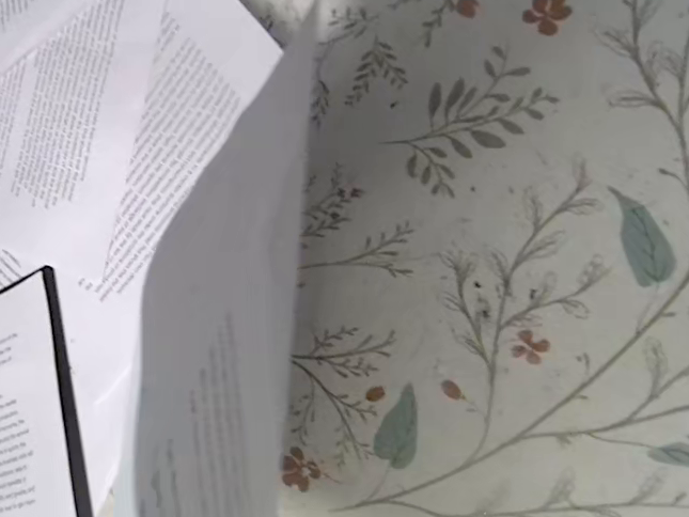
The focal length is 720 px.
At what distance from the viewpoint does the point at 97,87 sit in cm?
42.4

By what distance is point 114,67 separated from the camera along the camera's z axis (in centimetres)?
41.9

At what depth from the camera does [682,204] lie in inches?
11.82

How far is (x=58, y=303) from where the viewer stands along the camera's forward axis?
0.415 metres

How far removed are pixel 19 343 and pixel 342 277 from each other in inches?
8.47

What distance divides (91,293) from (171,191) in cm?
7.8

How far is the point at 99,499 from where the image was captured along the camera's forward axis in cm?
38.5

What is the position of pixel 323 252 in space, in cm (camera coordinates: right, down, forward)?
(-1.3, -0.3, 35.1)

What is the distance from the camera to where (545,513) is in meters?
0.303

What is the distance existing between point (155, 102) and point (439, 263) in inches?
7.19

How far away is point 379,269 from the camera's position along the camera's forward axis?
0.339 metres

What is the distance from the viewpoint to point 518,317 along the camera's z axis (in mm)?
315

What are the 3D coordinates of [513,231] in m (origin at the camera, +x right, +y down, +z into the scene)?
(0.060, -0.011, 0.320)

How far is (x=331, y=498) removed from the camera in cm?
33.4

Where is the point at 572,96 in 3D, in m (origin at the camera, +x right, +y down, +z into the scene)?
(0.081, -0.059, 0.318)
